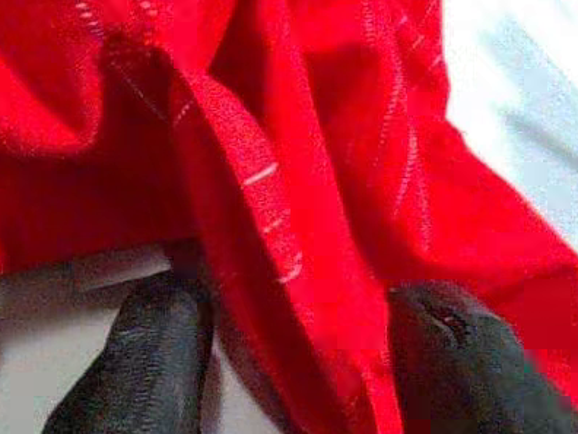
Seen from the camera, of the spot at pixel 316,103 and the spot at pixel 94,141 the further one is the spot at pixel 316,103.
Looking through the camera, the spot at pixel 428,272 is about 139mm away.
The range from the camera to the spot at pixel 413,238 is 138mm.
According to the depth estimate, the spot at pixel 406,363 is 88mm from the camera.
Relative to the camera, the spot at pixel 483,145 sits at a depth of 202mm.
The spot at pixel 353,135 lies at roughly 135mm from the camera.
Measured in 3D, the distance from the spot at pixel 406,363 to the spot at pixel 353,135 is 61mm.
